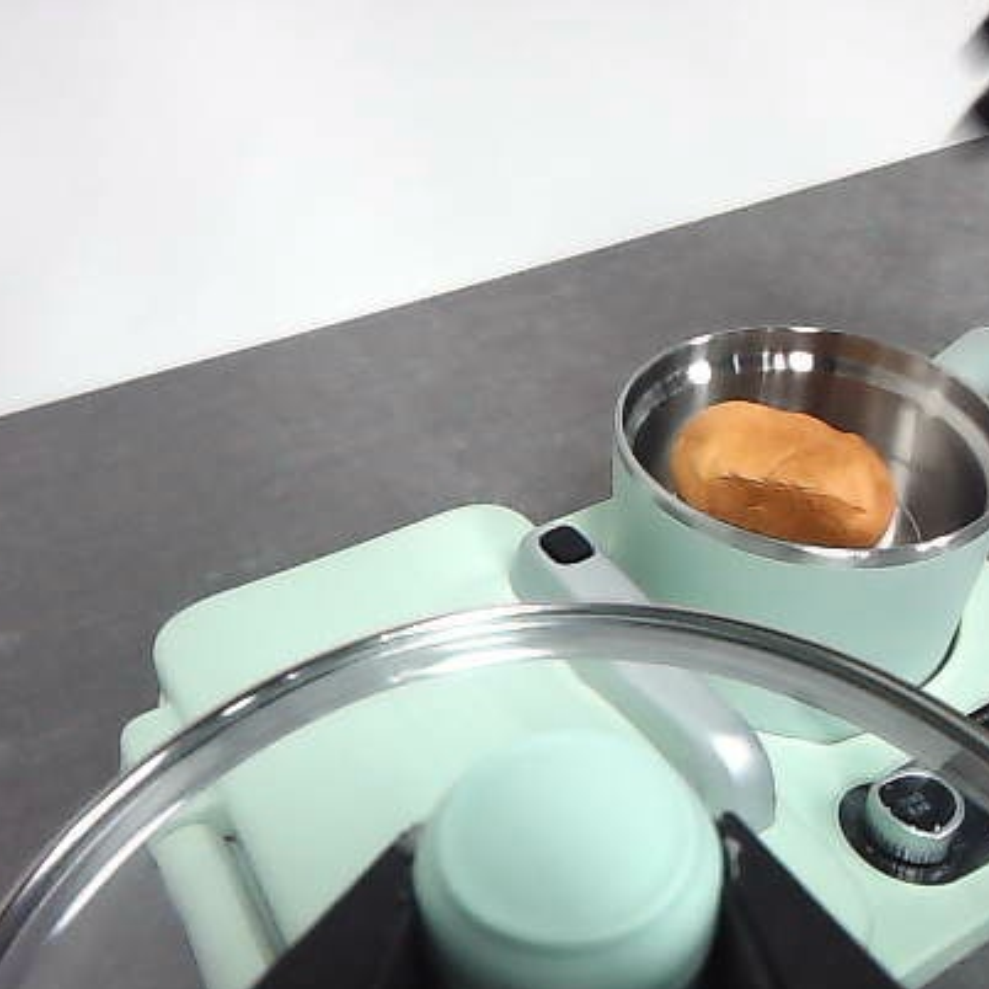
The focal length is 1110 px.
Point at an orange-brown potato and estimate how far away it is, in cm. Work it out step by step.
Position in the image: (786, 476)
Opposite edges: (673, 448), (896, 501)
Size in pixels = √((896 - 673)² + (501 - 448)²) = 229 px
Real size ≈ 9.0 cm
Depth = focal length · real size / size in pixels = 1110 · 9.0 / 229 = 43.6 cm
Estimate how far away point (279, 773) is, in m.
0.385
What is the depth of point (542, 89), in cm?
75.4
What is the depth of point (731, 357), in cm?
49.9
